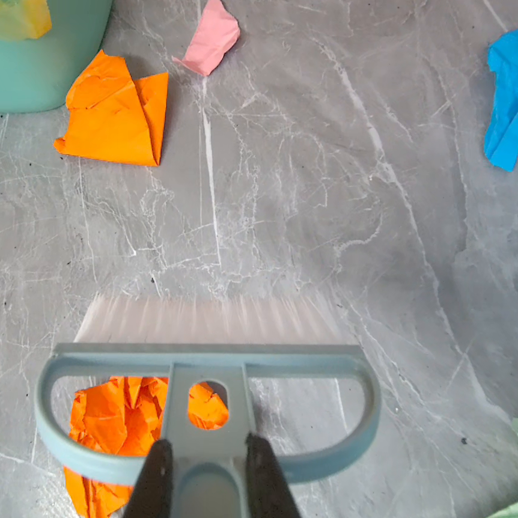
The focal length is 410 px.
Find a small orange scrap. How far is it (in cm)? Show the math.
Position in the image: (117, 106)
Opposite edges: (105, 160), (123, 59)
Apparent size = √((123 − 105)² + (160 − 59)²) = 103 px
Actual size ≈ 8.9 cm
Distance = focal length × actual size / apparent size = 410 × 8.9 / 103 = 35.4 cm
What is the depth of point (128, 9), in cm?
43.1
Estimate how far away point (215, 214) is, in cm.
31.3
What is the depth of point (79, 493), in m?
0.25
